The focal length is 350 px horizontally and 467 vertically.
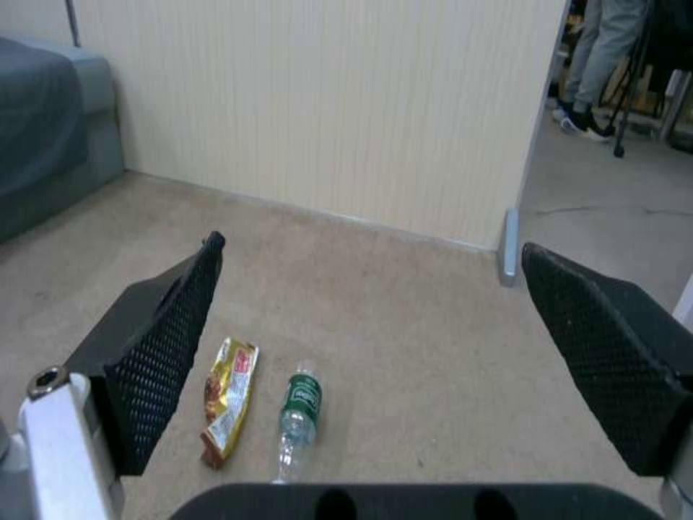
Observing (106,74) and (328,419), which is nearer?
(328,419)

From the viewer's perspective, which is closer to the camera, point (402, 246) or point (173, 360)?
point (173, 360)

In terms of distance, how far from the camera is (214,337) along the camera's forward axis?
700mm

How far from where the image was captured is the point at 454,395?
0.654 meters

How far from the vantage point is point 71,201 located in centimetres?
100.4

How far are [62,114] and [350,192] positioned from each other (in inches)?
30.46

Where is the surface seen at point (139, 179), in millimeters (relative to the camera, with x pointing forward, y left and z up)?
(1180, 701, 209)

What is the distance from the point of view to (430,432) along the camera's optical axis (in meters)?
0.591

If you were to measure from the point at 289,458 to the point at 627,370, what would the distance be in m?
0.485

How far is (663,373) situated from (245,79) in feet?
3.624

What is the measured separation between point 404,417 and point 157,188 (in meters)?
0.969

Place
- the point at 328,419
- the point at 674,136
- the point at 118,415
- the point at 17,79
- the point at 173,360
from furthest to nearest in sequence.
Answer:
the point at 674,136 > the point at 17,79 > the point at 328,419 > the point at 173,360 > the point at 118,415

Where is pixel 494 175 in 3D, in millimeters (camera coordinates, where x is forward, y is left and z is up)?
(991, -406, 184)

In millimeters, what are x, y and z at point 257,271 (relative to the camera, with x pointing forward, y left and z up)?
(874, 225, -17)

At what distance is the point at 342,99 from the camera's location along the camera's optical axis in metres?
0.998

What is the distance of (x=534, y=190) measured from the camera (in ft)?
4.873

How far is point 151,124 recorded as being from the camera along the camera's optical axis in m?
1.129

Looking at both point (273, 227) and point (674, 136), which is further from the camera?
point (674, 136)

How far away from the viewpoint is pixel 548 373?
71.8cm

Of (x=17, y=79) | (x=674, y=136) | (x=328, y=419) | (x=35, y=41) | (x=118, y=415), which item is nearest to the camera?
(x=118, y=415)

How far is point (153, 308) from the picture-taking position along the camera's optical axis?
90 millimetres

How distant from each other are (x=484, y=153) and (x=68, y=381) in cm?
103.3

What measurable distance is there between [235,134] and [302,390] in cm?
75.7
